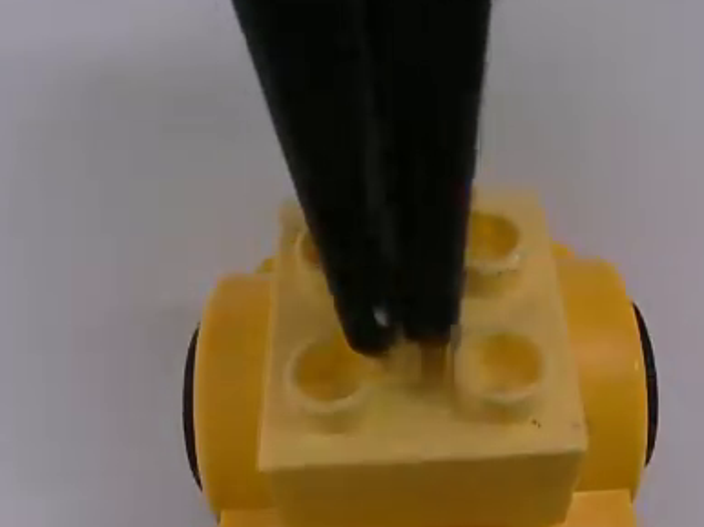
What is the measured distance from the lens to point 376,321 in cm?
6.4

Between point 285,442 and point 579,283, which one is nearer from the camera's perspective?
point 285,442

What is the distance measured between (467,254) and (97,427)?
0.241ft

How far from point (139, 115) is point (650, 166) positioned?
0.358ft

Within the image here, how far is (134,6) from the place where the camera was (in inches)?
7.44

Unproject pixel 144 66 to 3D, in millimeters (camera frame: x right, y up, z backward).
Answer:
(-47, 45, -174)

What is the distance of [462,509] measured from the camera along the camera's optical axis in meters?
0.073

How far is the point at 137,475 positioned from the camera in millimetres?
112

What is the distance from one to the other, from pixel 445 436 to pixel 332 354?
0.014 meters

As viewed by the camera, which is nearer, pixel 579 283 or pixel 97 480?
pixel 579 283

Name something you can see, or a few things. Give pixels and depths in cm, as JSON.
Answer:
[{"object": "pale yellow brick", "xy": [422, 454], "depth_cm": 6.6}]

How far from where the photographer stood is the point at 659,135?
0.147m

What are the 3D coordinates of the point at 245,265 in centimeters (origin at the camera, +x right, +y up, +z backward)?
(-1.9, -0.1, -13.6)

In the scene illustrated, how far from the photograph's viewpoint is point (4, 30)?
0.614 feet

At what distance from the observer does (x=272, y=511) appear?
0.279 feet

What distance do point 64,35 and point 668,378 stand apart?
0.158m

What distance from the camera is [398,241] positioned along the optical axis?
0.189ft

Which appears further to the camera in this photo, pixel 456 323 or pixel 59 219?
pixel 59 219
